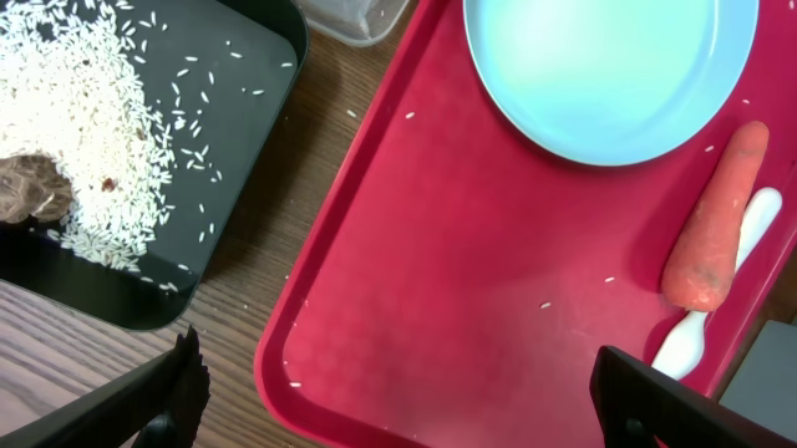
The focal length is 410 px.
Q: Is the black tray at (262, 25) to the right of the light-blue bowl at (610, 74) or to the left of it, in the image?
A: Left
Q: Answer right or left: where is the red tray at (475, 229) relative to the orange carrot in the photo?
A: Left
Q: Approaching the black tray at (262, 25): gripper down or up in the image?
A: Up
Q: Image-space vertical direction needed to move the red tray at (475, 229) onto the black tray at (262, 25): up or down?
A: Up
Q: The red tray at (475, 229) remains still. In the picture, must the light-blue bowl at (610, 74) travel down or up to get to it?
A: Down
